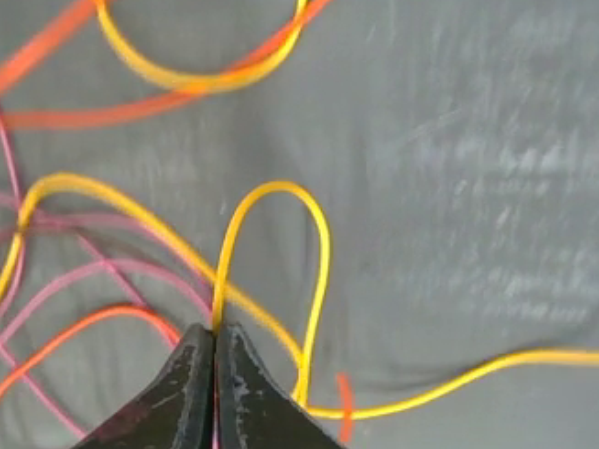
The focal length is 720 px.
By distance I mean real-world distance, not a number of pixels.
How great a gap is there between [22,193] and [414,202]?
0.328ft

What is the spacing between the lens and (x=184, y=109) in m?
0.174

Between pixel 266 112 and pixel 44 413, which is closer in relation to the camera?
pixel 266 112

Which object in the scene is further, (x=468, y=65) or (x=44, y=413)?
(x=44, y=413)

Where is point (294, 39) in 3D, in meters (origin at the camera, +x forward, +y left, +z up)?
(0.168, 0.002, 0.043)

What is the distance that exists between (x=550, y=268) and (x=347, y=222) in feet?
0.168

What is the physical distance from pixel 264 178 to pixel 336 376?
0.187 ft

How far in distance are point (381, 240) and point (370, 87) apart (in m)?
0.038

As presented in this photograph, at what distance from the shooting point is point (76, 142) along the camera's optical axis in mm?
177

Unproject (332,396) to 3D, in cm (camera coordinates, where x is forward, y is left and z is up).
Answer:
(19.4, -0.9, -4.6)

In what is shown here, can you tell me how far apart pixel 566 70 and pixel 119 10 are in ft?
0.342

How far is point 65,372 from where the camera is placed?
0.196m

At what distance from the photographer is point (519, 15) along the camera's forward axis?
16.6cm

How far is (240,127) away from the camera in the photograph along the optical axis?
0.175 meters

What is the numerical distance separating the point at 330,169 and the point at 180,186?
0.038m

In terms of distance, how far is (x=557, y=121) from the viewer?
0.172 meters

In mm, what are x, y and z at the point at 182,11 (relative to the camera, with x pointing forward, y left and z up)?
(168, 28, 50)

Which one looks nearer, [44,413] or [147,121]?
[147,121]

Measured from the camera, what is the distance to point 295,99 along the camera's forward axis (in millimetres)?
173

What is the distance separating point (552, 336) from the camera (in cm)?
18.7

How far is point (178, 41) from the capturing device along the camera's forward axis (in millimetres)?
170
